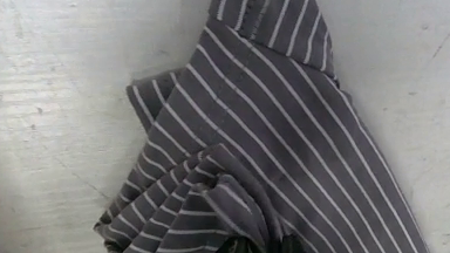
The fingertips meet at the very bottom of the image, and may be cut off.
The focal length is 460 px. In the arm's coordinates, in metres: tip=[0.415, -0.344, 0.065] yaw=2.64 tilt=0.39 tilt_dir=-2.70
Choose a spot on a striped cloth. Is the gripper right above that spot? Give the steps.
Striped cloth: pixel (259, 152)
Spot straight below the gripper: (250, 185)
Offset right in the picture ≈ 0.004 m
Offset up in the picture ≈ 0.011 m
Picture right, in the arm's axes = (cos(yaw), sin(yaw)) = (cos(2.64), sin(2.64)) = (-0.877, 0.481)
Picture up, in the arm's axes = (-sin(yaw), cos(yaw)) = (-0.481, -0.877)
Move = offset right * picture right + offset up * picture up = 0.004 * (-0.877, 0.481) + 0.011 * (-0.481, -0.877) = (-0.009, -0.008) m
New position = tip + move = (0.415, -0.344) + (-0.009, -0.008) = (0.406, -0.352) m
Length of the move = sqrt((-0.009)^2 + (-0.008)^2) = 0.012 m
Lined up (within 0.02 m)? 0.012 < 0.02, so yes
